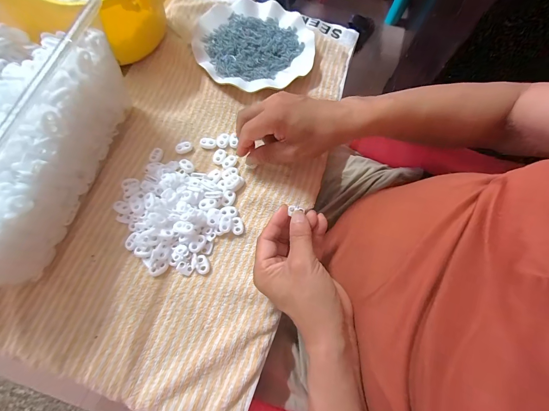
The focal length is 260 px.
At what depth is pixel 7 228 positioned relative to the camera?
219mm

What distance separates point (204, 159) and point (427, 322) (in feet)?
1.003

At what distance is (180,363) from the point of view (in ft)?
0.877

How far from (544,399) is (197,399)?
10.54 inches

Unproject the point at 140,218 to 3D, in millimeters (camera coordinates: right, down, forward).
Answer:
(-158, 16, 306)

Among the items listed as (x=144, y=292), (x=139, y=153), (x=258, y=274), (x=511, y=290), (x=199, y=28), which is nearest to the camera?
(x=511, y=290)

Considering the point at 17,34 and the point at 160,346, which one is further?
the point at 17,34

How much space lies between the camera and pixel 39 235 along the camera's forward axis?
0.258 m

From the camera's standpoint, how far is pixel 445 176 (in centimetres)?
32.5

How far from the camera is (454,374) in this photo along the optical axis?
186 millimetres

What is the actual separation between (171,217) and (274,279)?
0.141m

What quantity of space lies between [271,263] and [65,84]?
10.36 inches

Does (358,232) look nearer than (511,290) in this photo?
No

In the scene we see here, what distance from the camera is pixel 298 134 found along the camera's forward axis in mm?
287

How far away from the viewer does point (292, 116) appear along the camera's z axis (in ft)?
0.922

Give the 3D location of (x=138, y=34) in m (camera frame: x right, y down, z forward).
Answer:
(-0.183, -0.229, 0.352)

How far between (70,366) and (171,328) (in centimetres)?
10.4

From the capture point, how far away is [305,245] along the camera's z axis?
0.820ft

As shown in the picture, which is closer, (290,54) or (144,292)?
(144,292)

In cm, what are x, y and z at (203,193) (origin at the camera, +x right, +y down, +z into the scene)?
(-8.8, -1.4, 32.3)

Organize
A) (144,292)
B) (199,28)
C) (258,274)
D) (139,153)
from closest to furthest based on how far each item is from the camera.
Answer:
(258,274) → (144,292) → (139,153) → (199,28)

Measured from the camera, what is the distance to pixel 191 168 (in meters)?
0.340

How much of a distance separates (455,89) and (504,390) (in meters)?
0.313
